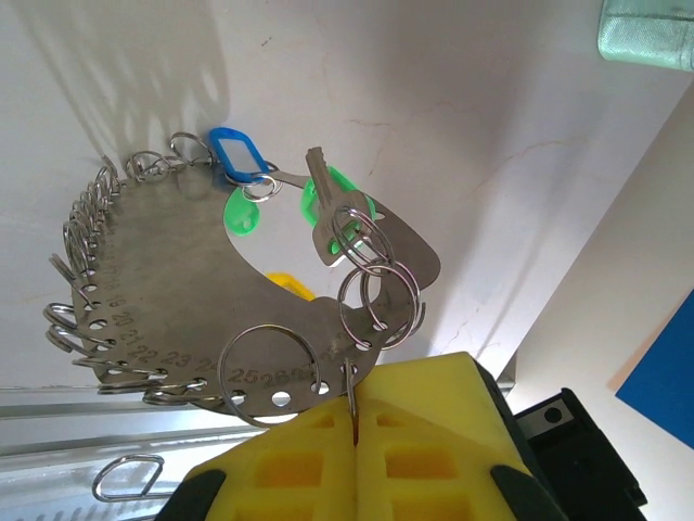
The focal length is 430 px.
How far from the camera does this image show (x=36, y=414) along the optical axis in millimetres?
247

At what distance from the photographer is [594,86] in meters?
0.429

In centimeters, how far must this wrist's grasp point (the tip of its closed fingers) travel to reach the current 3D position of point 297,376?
2.2

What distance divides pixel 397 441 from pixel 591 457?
0.107 meters

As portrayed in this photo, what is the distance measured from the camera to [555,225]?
0.524 m

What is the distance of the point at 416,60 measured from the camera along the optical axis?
0.285 m

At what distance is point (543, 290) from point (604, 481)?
0.504 m

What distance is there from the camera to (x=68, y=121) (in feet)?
0.622

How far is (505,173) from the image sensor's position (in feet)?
1.340

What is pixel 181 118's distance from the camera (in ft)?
0.710

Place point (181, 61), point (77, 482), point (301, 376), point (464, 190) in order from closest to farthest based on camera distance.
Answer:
1. point (301, 376)
2. point (181, 61)
3. point (77, 482)
4. point (464, 190)

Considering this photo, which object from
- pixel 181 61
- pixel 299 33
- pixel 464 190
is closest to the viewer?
pixel 181 61

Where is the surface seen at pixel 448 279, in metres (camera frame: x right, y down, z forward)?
(0.103, 0.020, 0.437)

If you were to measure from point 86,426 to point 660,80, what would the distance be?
67.4cm

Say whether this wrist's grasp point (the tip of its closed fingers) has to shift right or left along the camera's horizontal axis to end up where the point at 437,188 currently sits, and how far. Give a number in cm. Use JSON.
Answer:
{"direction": "right", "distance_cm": 7.4}

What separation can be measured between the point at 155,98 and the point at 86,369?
0.536ft

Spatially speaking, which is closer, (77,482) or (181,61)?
(181,61)

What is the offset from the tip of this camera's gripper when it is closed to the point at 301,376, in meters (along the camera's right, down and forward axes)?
(-0.013, -0.005, 0.016)

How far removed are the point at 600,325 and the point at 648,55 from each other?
1.351 feet

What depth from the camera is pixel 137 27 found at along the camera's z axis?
0.616 feet

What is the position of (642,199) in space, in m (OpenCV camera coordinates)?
(0.448, -0.092, 0.642)

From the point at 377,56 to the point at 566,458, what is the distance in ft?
0.777

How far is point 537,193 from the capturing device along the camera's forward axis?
18.19 inches

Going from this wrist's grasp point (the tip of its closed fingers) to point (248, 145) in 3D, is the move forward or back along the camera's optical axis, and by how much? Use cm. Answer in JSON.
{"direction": "forward", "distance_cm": 14.5}

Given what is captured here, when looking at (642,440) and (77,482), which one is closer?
(77,482)

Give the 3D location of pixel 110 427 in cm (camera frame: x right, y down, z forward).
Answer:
(-15.8, 11.1, 28.1)

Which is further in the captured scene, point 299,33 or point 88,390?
point 88,390
